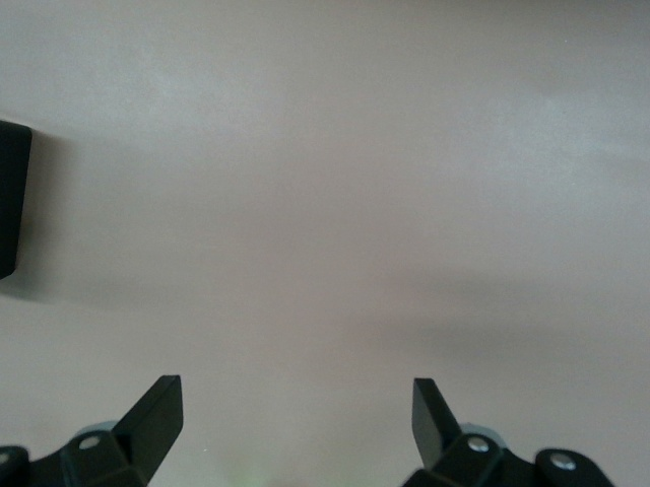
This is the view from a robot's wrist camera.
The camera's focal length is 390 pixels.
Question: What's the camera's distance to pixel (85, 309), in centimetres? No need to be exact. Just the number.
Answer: 59

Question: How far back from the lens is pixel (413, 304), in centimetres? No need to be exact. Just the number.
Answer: 59

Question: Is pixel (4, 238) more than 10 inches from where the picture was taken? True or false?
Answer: true

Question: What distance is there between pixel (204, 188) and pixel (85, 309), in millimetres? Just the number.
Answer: 265

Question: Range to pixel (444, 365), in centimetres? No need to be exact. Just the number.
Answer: 60

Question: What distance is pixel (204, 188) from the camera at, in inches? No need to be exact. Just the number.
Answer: 22

